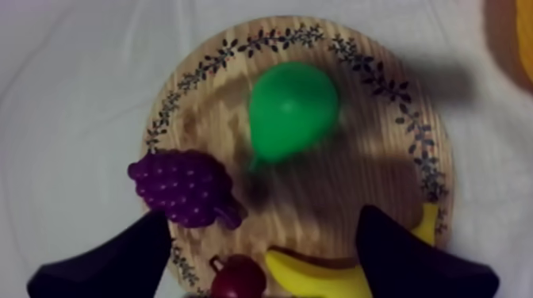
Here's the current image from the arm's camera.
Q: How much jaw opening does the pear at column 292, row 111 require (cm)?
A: 6.3
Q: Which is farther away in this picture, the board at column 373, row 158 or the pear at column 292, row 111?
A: board
